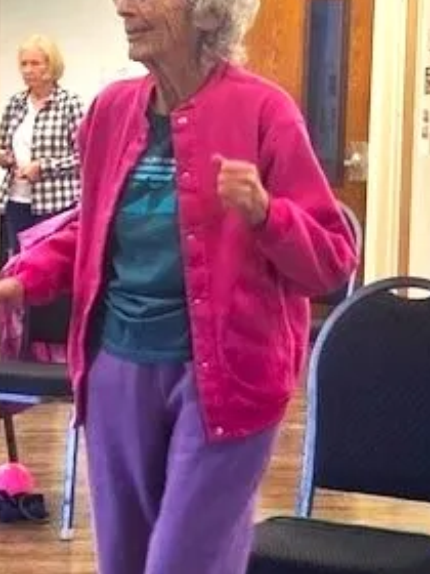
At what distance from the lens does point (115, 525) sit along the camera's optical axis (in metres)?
2.78

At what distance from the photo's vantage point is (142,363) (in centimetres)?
272

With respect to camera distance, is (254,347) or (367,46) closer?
(254,347)

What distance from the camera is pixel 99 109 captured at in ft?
9.35

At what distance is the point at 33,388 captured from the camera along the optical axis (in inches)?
200

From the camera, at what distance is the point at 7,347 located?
5341 millimetres

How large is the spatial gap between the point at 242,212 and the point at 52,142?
5137 millimetres

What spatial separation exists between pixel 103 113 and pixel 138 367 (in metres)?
0.43

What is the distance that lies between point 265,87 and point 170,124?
158 millimetres

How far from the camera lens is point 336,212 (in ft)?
8.85

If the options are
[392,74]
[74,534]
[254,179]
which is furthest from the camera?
[392,74]

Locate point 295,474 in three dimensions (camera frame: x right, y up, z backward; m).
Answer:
(0.28, -0.65, -6.13)

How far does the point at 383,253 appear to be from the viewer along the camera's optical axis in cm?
981

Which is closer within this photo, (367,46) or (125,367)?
(125,367)

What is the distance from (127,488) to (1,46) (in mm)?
7875

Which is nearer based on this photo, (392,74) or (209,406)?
(209,406)

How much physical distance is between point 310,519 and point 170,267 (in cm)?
77

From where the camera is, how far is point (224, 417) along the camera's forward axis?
2652mm

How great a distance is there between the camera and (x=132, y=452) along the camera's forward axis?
274 centimetres

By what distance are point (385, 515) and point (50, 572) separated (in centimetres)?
128

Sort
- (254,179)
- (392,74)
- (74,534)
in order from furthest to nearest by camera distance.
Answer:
1. (392,74)
2. (74,534)
3. (254,179)

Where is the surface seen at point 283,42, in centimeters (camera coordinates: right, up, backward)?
(39, 139, -1003)

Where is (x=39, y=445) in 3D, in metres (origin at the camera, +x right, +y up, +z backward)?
(-0.65, -0.59, -6.56)
